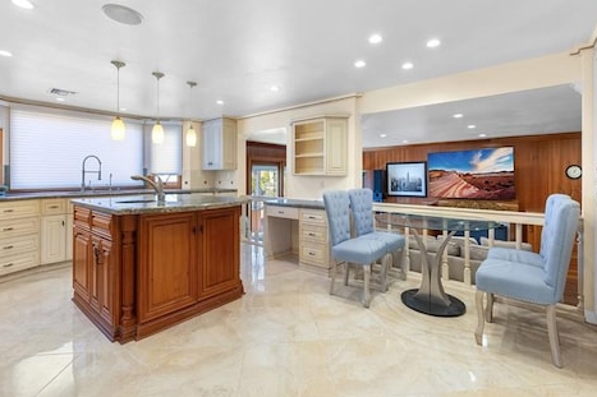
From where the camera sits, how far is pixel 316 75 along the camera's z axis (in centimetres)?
345

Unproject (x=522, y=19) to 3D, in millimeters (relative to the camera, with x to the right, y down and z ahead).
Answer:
(1599, -1278, 2314)

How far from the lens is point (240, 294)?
3064 millimetres

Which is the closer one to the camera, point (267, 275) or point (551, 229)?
point (551, 229)

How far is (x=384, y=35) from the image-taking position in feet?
8.31

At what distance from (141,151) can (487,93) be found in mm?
5199

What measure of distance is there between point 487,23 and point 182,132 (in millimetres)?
4875

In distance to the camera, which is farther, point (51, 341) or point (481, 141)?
point (481, 141)

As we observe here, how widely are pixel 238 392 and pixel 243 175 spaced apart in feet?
14.5

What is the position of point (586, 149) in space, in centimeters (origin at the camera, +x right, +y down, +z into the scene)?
(246, -41, 274)

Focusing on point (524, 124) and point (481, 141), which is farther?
point (481, 141)

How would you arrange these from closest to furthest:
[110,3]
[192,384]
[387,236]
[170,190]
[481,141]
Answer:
[192,384], [110,3], [387,236], [170,190], [481,141]

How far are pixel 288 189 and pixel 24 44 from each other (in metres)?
3.45

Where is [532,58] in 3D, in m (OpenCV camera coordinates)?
(2.18, -1.31, 3.01)

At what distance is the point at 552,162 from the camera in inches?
272

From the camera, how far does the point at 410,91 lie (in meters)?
3.76

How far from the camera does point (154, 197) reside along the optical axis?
3.23m

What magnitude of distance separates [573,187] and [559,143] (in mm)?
978

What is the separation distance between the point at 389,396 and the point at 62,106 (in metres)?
5.45

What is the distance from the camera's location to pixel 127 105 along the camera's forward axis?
4684 millimetres

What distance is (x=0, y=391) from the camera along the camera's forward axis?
166 cm

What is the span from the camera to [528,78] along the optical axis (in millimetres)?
3054

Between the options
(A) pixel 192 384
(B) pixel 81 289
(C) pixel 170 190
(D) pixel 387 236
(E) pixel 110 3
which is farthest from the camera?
(C) pixel 170 190
